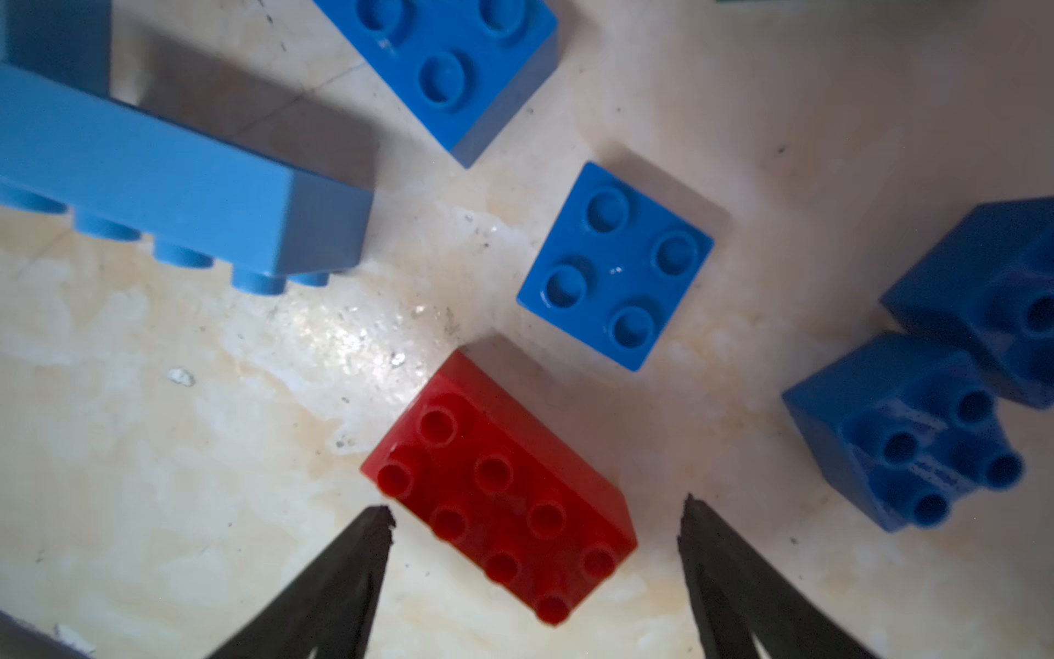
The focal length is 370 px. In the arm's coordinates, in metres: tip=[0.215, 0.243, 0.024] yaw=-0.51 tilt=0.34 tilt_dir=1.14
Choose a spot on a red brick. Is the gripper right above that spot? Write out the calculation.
Red brick: pixel (498, 508)
Spot straight below the gripper: (531, 535)
Error right in the picture ≈ -0.007 m
Error up in the picture ≈ 0.012 m
Picture right, in the arm's axes = (cos(yaw), sin(yaw)) = (cos(-0.51), sin(-0.51)) = (0.873, -0.488)
Picture up, in the arm's axes = (-sin(yaw), cos(yaw)) = (0.488, 0.873)
Move = error right * picture right + error up * picture up = -0.007 * (0.873, -0.488) + 0.012 * (0.488, 0.873) = (0.000, 0.014) m
Target = tip + move = (0.215, 0.243) + (0.000, 0.014) = (0.215, 0.257) m
Distance to move = sqrt(0.000^2 + 0.014^2) = 0.014 m
Lined up (within 0.02 m)? 0.014 < 0.02, so yes
